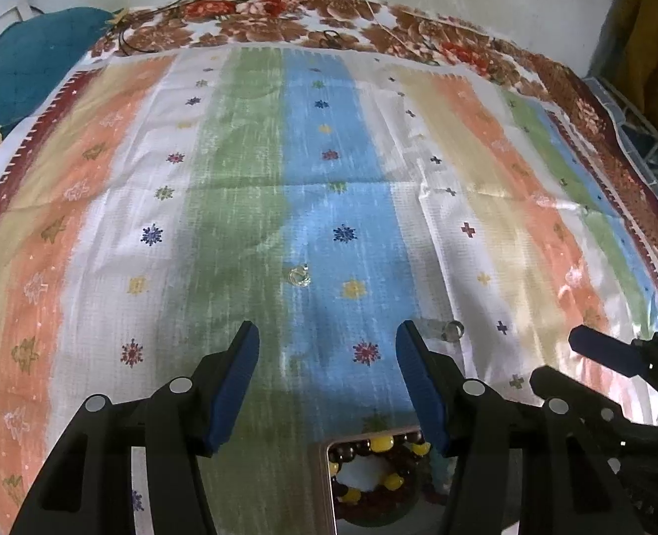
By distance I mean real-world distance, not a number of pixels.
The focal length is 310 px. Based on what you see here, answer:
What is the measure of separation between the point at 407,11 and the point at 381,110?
1.779ft

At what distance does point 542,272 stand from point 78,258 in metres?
0.512

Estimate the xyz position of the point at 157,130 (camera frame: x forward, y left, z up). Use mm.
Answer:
(327, 226, 177)

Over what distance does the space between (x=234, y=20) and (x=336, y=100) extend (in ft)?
1.425

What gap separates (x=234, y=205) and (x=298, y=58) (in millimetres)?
377

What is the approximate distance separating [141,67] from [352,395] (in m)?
0.642

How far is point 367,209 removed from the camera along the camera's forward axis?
31.1cm

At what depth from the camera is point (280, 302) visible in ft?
0.815

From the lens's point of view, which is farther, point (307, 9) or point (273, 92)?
point (307, 9)

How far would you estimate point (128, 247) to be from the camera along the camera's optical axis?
0.242m

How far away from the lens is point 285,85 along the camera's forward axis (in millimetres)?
413

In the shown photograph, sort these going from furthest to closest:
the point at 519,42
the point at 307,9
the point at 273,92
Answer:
the point at 519,42, the point at 307,9, the point at 273,92

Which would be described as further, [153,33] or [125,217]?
[153,33]

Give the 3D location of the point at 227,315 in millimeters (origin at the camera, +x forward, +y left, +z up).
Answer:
(232, 81, -38)

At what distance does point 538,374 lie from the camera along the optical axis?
0.382ft

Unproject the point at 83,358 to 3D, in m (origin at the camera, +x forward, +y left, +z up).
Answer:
(0.182, 0.199, -0.077)

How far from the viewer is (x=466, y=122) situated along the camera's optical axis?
46.0 cm

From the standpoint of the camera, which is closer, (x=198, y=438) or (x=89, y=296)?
(x=198, y=438)

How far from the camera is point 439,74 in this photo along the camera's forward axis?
0.556m

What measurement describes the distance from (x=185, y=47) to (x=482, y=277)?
68.6 centimetres

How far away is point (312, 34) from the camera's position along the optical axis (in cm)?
54.6

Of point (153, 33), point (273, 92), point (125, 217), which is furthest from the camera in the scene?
point (153, 33)

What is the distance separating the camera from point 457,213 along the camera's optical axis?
325 mm
